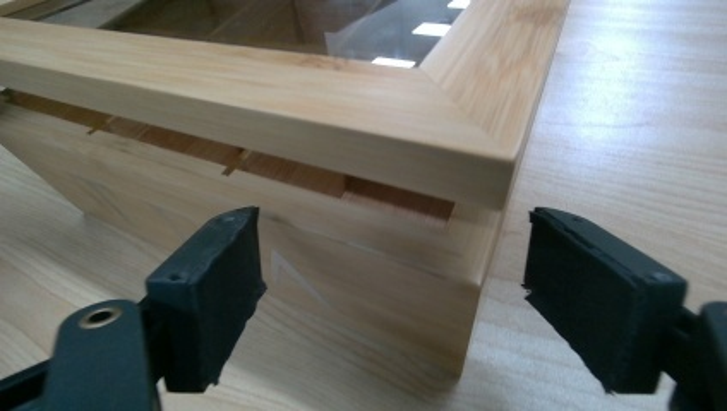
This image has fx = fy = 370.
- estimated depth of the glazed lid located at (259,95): 75mm
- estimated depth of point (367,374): 143mm
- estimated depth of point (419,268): 91mm
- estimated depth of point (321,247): 106mm
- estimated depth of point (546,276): 86mm
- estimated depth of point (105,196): 175mm
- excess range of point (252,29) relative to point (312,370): 67mm
